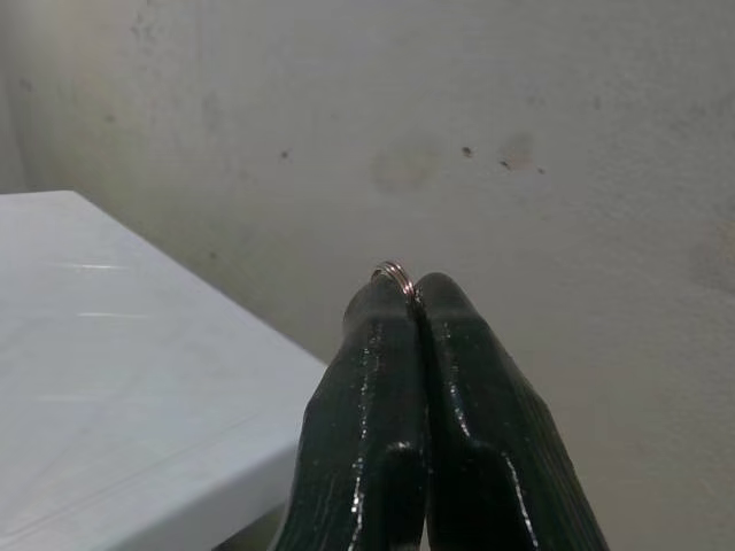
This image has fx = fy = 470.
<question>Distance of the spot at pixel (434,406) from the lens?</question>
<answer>6.5 centimetres</answer>
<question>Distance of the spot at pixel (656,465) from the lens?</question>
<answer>36.8 centimetres</answer>
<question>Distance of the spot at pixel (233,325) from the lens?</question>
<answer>40.5 centimetres</answer>
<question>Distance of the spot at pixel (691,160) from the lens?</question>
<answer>31.0 centimetres</answer>
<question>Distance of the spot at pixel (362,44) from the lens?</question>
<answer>47.7 centimetres</answer>
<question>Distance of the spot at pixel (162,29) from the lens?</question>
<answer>78.6 centimetres</answer>
